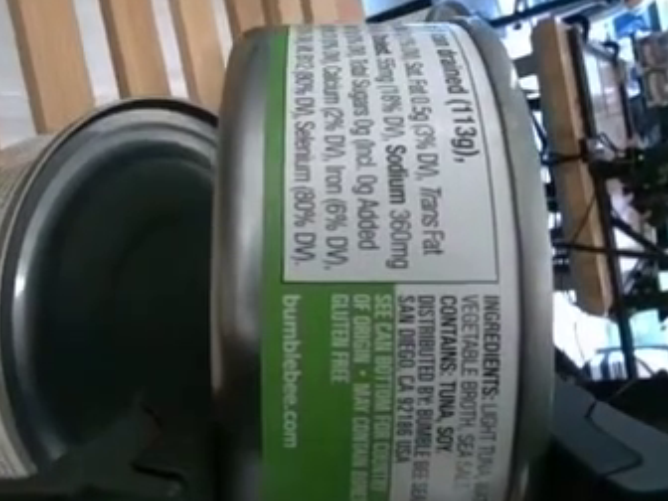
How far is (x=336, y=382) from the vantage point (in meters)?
0.064

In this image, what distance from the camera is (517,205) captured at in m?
0.069

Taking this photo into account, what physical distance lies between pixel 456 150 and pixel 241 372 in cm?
3.3

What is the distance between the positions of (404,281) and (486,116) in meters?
0.023

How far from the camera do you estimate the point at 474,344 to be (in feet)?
0.214

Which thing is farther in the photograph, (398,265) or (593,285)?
(593,285)

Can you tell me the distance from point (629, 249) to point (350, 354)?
6.291 ft

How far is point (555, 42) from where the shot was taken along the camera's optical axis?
1689 mm

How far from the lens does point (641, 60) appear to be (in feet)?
6.804

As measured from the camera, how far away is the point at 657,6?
3.264 meters

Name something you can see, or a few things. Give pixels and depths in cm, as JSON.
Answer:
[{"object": "can", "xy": [374, 295], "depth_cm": 6.5}]

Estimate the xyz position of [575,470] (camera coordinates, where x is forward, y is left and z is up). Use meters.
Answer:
(0.063, -0.023, -0.021)

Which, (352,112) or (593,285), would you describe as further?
(593,285)

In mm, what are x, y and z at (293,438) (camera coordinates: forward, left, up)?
(64, 4, -19)

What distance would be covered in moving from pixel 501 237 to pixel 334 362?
0.070ft

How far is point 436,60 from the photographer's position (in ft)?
0.257

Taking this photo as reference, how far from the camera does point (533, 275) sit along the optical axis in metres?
0.067
